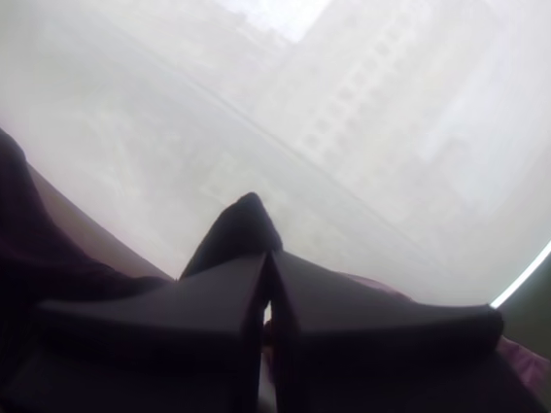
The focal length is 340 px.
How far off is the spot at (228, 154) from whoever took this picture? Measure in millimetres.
549
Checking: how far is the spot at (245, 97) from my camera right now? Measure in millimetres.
507
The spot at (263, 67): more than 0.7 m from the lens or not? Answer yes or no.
no
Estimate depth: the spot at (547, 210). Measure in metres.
0.526
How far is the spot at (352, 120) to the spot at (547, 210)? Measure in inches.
18.6
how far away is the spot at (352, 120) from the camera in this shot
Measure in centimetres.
50.7
